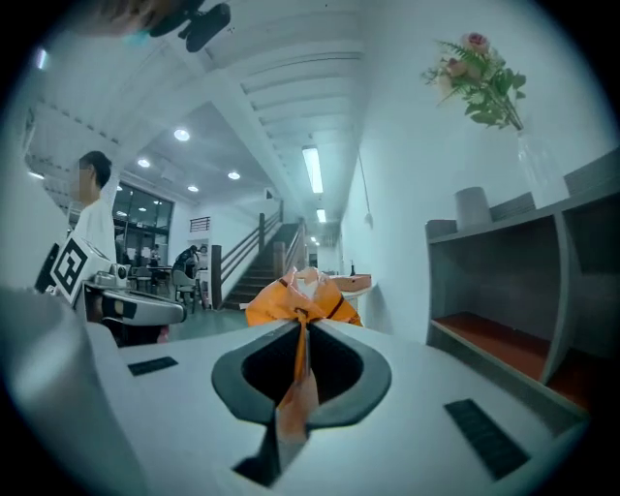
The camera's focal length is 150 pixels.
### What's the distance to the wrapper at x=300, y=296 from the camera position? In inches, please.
Around 4.3 in.

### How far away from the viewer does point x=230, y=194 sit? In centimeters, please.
The camera is 368.1 cm from point x=230, y=194.

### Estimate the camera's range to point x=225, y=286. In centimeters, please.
It's roughly 342.1 cm from the lens.

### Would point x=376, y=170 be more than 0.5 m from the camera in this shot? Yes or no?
Yes

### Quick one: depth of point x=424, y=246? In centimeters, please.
Close to 54.6 cm.

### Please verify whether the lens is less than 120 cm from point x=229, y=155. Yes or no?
No

